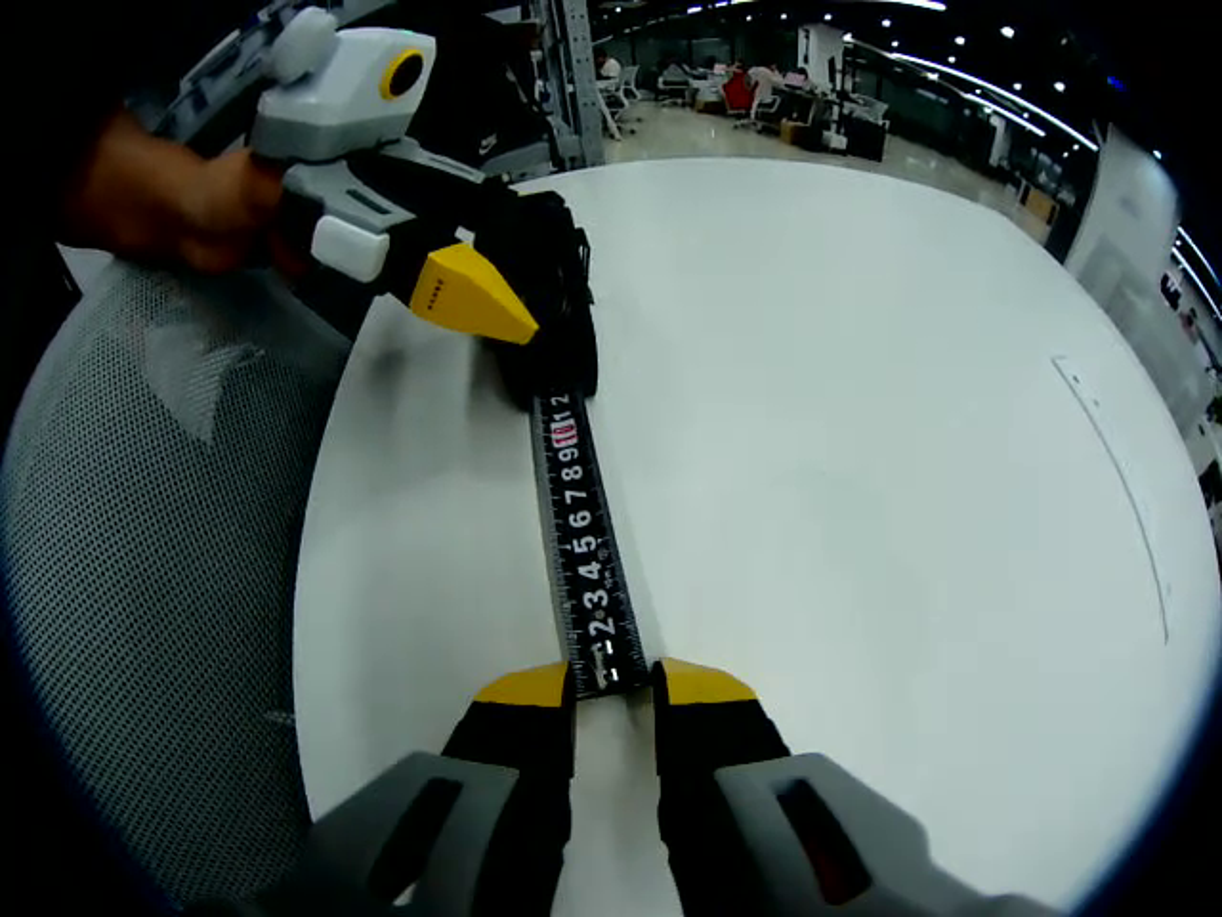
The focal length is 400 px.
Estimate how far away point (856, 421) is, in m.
0.172
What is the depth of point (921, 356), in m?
0.193
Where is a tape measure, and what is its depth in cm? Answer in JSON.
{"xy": [596, 619], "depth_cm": 12.1}
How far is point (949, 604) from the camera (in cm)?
12.0
